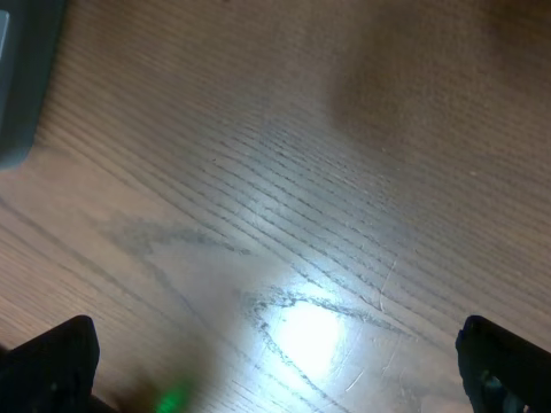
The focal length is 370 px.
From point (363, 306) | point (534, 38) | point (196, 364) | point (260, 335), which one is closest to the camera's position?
point (534, 38)

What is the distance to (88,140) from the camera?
0.797 feet

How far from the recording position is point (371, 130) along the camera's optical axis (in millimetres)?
195

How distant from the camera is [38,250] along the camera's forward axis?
0.929 ft

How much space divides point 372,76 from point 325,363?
0.178m

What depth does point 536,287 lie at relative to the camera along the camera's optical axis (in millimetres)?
195

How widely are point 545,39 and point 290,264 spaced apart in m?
0.169

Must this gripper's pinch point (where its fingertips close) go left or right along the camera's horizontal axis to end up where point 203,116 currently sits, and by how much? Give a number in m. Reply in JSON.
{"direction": "left", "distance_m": 0.040}

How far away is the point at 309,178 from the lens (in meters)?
0.211

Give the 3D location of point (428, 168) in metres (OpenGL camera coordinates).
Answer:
(0.079, 0.020, -0.193)

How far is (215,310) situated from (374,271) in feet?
0.364

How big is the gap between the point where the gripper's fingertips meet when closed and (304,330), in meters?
0.154

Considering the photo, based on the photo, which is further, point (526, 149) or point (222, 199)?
point (222, 199)

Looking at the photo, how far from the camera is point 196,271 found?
25.0 centimetres

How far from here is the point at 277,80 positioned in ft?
0.658

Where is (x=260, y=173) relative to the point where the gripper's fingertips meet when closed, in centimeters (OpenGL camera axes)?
(-0.8, 5.3, -12.3)

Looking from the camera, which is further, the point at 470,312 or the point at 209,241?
the point at 209,241

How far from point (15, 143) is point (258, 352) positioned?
0.213 meters

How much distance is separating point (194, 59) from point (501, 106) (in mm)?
160

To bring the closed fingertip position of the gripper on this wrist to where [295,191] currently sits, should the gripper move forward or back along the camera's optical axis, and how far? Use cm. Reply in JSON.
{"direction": "forward", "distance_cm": 12.1}

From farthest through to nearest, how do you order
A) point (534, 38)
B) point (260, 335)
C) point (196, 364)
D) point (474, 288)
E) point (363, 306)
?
1. point (196, 364)
2. point (260, 335)
3. point (363, 306)
4. point (474, 288)
5. point (534, 38)

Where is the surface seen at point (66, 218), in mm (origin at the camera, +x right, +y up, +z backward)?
(-151, -9, -267)

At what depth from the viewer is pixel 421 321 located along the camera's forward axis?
218mm

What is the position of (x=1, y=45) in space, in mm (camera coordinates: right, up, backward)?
(-136, 80, -183)

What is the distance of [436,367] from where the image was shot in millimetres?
223

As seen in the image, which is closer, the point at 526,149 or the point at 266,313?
the point at 526,149

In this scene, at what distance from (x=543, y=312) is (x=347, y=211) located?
11.7 centimetres
